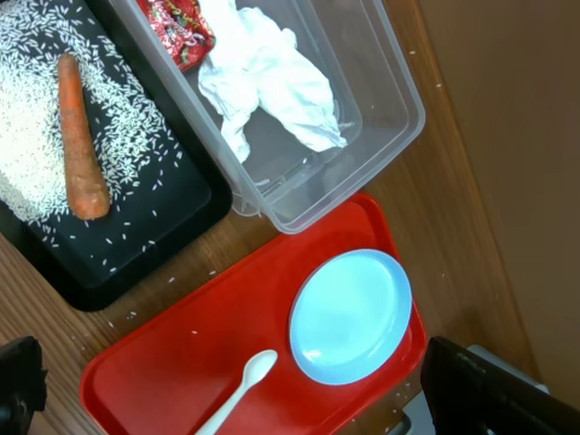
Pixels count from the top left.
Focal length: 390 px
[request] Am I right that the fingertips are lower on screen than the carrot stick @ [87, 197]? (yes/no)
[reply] Yes.
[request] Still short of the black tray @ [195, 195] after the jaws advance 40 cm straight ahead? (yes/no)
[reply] no
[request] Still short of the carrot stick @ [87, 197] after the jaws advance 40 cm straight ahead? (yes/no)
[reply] no
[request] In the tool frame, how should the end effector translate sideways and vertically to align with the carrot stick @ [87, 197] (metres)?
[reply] Move the gripper 0.130 m to the left and 0.062 m down.
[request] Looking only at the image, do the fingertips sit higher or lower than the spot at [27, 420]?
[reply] The fingertips are higher in the image.
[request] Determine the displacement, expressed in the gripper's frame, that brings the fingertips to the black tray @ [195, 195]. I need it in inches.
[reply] Measured from the fingertips in the gripper's own frame, the black tray @ [195, 195] lies 1.7 in to the left, 3.4 in down and 12.3 in forward.
